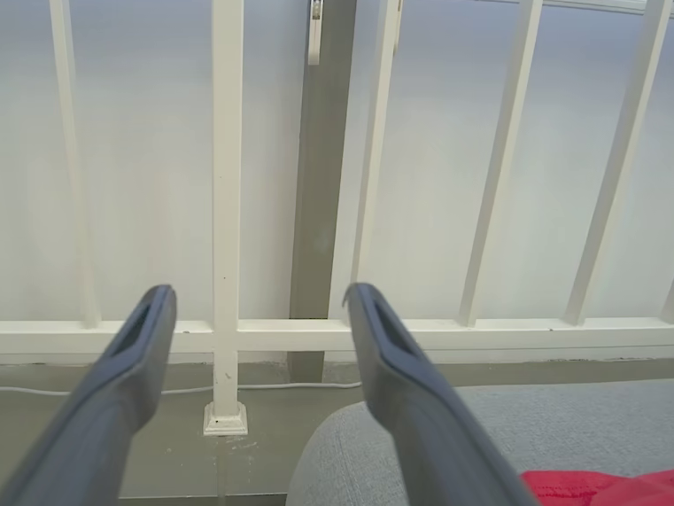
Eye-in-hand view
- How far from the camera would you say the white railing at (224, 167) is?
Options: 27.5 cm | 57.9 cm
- 57.9 cm
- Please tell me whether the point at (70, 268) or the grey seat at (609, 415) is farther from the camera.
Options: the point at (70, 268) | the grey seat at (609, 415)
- the point at (70, 268)
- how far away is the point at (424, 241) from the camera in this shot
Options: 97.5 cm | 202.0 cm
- 97.5 cm
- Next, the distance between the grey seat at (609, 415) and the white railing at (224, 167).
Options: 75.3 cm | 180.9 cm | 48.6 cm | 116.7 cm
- 48.6 cm
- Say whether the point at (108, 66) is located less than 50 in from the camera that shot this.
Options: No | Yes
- Yes
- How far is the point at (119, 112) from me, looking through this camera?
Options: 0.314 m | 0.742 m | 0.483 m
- 0.742 m
